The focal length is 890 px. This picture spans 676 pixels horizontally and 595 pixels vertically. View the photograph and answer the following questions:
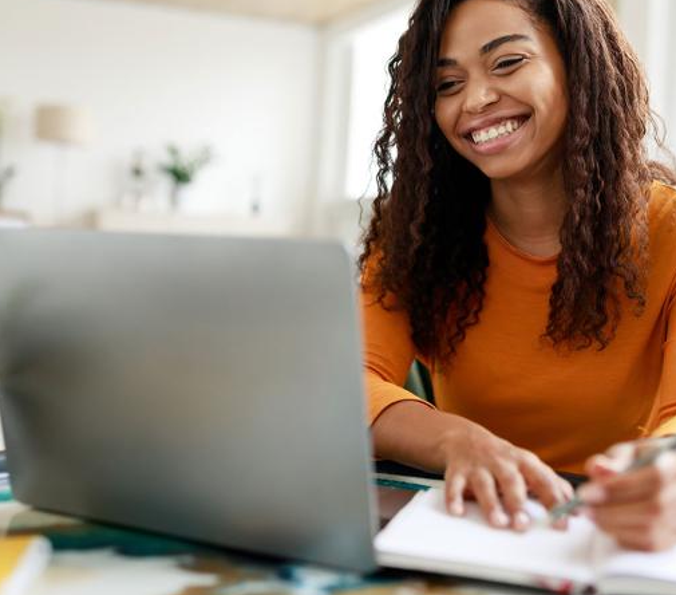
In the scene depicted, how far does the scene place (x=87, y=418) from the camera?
2.18 feet

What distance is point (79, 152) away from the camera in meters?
6.38

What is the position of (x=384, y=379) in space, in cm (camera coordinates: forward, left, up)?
(117, -6, -11)

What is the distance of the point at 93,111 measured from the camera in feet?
21.0

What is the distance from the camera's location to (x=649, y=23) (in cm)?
392

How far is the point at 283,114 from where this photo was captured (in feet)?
23.0

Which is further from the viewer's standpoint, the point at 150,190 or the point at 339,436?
the point at 150,190

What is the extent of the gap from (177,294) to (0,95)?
6.14 metres

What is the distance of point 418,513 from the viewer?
0.67 metres

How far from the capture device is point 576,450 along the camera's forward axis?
1236 millimetres

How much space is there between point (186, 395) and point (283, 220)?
6305 millimetres

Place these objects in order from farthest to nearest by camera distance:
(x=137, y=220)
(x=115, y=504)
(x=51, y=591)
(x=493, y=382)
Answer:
(x=137, y=220) → (x=493, y=382) → (x=115, y=504) → (x=51, y=591)

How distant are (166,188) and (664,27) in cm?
384

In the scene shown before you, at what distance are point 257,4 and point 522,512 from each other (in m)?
6.20

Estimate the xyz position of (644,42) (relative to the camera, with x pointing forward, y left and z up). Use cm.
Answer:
(393, -134, 112)

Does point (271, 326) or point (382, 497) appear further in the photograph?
point (382, 497)

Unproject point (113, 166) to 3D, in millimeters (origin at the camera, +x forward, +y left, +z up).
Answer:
(6476, 1650, 957)

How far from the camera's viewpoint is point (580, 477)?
851 mm

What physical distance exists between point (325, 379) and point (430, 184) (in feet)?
2.75

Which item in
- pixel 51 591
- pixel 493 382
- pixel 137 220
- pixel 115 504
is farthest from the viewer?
pixel 137 220

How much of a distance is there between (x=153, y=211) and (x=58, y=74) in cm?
119

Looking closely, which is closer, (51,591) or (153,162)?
(51,591)

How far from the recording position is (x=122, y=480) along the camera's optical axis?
661mm
